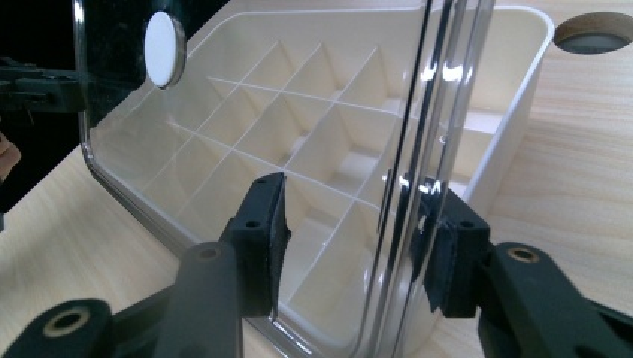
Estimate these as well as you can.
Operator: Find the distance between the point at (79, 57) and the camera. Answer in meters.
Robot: approx. 0.25 m
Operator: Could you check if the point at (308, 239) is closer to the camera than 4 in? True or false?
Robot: false
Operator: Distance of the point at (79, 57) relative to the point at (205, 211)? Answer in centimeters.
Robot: approx. 16 cm
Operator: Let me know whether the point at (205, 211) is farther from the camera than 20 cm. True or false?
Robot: true
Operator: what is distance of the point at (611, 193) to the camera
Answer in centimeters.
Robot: approx. 18 cm
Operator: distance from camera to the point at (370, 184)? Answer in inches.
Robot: approx. 7 in
